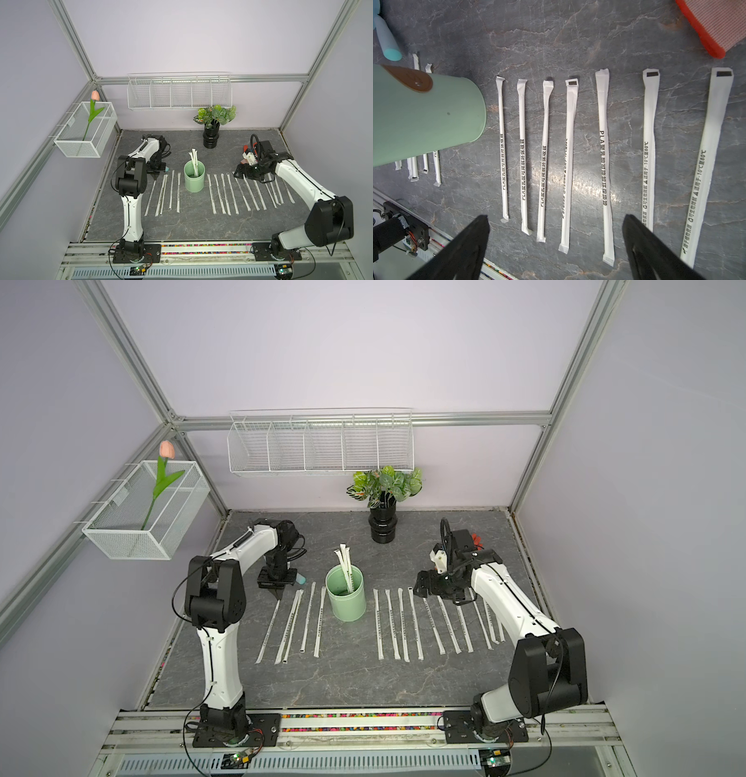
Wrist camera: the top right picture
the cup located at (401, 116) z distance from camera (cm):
15.4
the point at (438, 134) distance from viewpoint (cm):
19.4
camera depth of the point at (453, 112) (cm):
20.2
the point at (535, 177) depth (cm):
24.1
